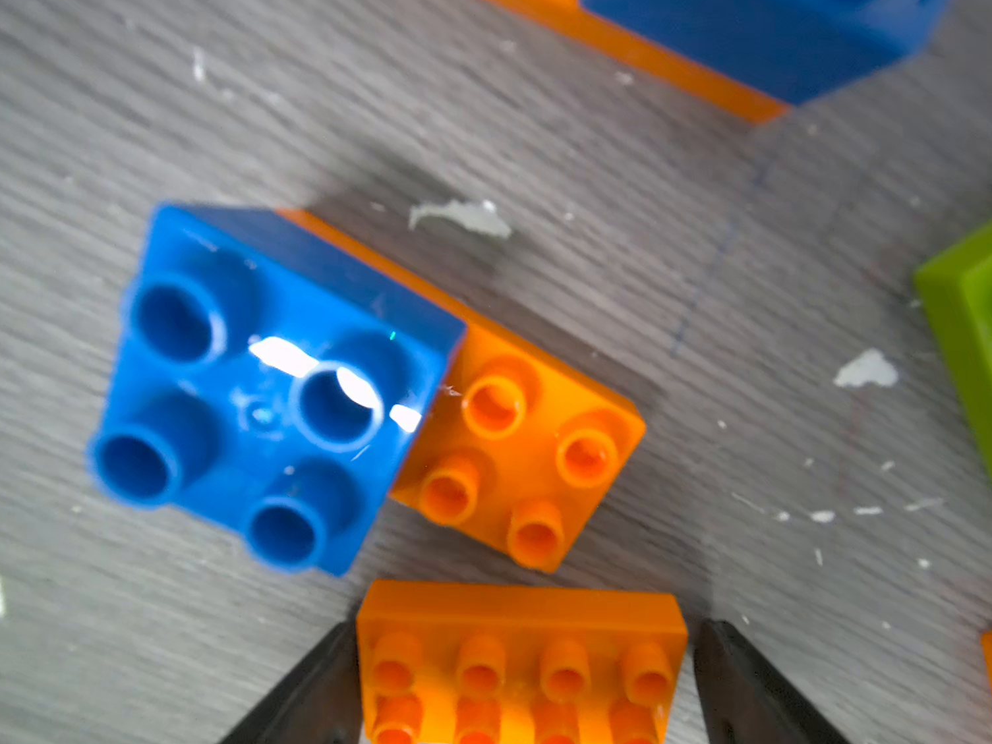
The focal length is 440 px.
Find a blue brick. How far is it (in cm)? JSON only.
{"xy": [285, 357], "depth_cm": 4.8}
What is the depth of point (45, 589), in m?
0.089
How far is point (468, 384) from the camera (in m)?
0.066
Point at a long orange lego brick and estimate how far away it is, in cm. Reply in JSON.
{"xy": [488, 667], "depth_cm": 8.4}
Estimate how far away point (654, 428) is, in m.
0.080
